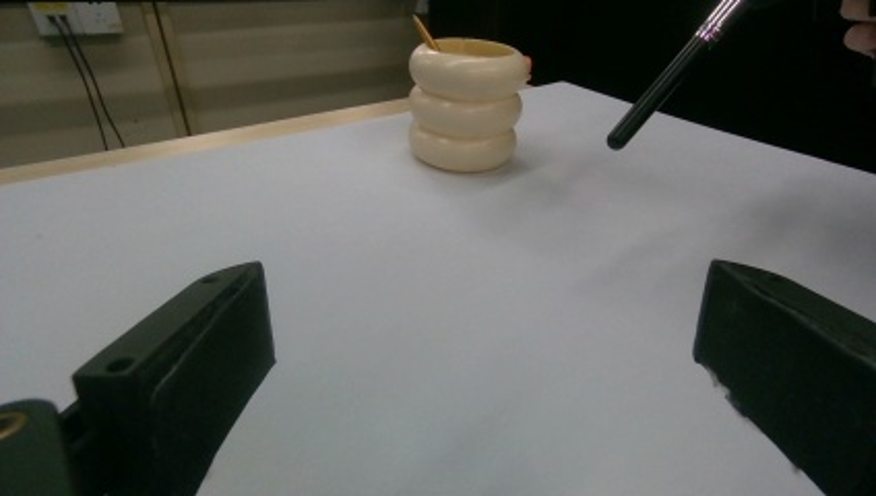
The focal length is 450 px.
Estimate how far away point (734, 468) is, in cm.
18.9
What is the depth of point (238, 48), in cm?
142.4
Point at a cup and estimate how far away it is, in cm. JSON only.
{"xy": [470, 75], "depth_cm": 35.5}
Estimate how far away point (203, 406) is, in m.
0.068
